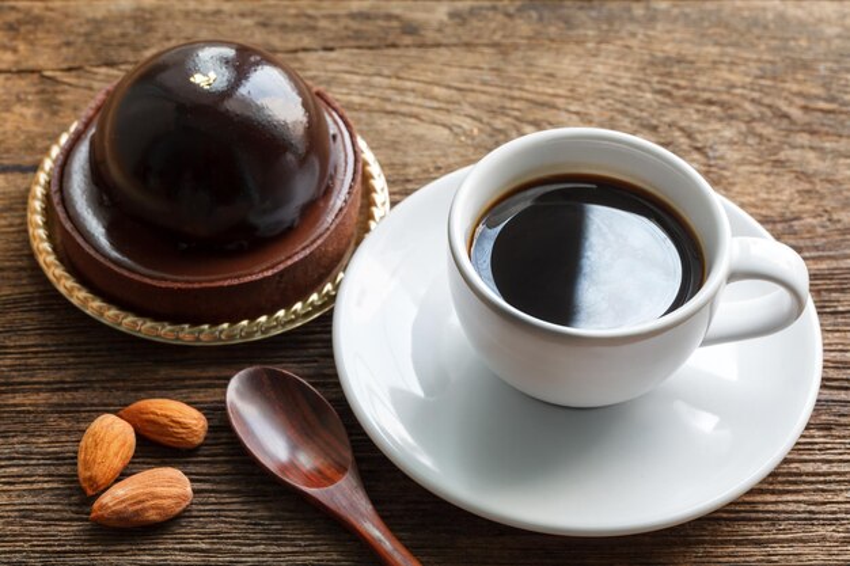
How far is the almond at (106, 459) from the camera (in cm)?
52.1
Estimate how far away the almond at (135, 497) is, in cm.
51.1
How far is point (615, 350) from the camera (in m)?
0.499
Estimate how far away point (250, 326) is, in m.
0.545
